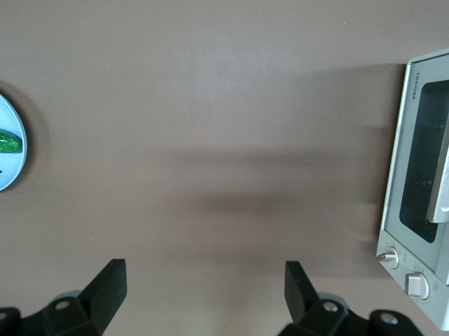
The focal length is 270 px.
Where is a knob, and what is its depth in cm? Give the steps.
Location: (417, 283)
Opposite edges: (417, 272), (417, 297)
Span in pixels = 297 − 272 = 25 px
Actual span ≈ 3.4 cm
Distance from the camera = focal length × actual span ÷ span in pixels = 270 × 3.4 ÷ 25 = 36.7 cm
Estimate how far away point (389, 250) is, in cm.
46.7
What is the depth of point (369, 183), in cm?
51.4
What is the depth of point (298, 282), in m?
0.113
